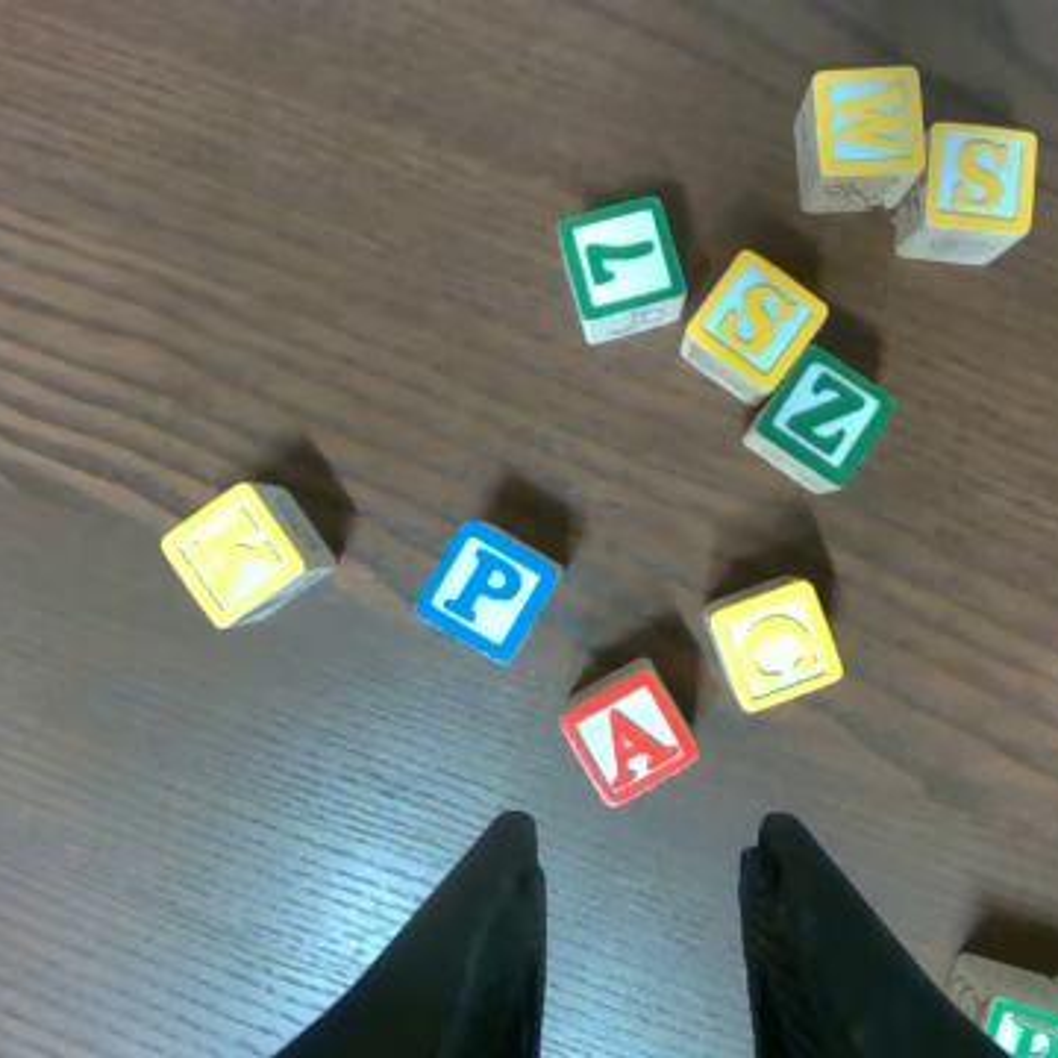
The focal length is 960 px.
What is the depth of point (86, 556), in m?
0.292
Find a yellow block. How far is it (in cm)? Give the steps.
Pixel: (768, 630)
Edge pixels: (753, 588), (794, 698)
Size in the image = √((794 − 753)² + (698 − 588)²) = 117 px
True size ≈ 3.3 cm
Depth = focal length × true size / size in the image = 960 × 3.3 / 117 = 27.1 cm
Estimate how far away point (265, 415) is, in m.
0.293
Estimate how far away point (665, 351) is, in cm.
29.5
